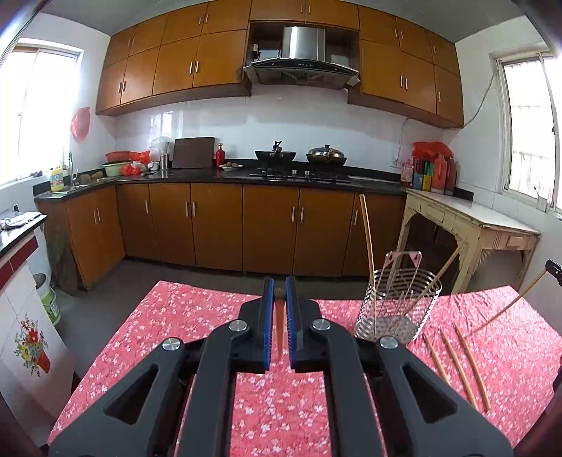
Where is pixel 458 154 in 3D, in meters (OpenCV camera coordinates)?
(1.700, -0.707, 1.454)

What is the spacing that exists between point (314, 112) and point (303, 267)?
51.90 inches

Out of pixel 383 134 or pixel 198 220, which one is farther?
pixel 383 134

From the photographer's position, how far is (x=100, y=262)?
124.0 centimetres

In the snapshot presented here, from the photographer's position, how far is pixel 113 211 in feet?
4.604

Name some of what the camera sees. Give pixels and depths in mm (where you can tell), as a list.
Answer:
- red floral tablecloth (197, 327): 354 mm
- steel wire utensil holder (399, 306)
- wooden chopstick (279, 323)

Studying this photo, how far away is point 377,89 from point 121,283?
2.447 m

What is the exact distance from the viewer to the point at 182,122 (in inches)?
68.59

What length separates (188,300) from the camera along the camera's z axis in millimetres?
422

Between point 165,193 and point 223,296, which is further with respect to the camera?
point 165,193

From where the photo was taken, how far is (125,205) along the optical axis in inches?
56.86

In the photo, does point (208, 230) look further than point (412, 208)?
Yes

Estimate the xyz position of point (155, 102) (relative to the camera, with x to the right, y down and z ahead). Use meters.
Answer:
(-1.172, -1.177, 1.521)

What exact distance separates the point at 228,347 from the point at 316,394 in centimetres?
27.7

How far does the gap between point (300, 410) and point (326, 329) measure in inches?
10.02

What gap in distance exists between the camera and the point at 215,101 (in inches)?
66.02

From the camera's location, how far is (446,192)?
151.9 cm

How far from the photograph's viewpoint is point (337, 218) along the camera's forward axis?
1437 millimetres
